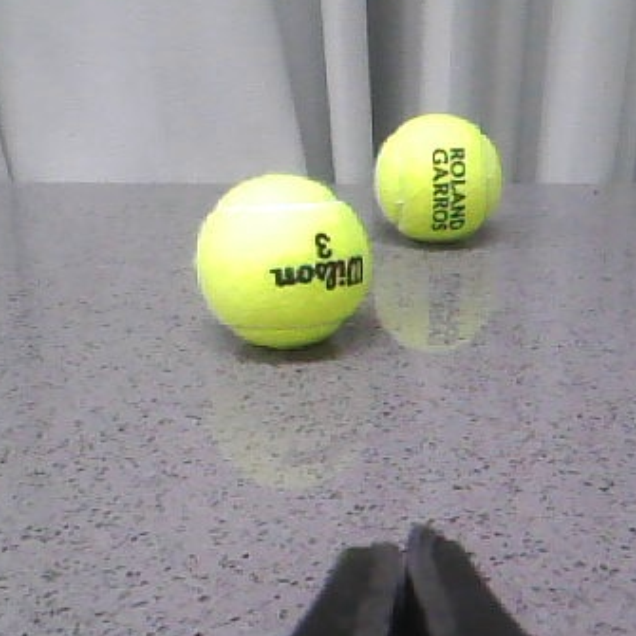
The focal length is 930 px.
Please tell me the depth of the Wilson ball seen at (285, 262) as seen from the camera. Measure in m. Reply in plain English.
The Wilson ball seen at (285, 262) sits 0.342 m from the camera.
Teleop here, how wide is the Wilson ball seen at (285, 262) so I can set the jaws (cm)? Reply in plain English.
The breadth of the Wilson ball seen at (285, 262) is about 6.7 cm.
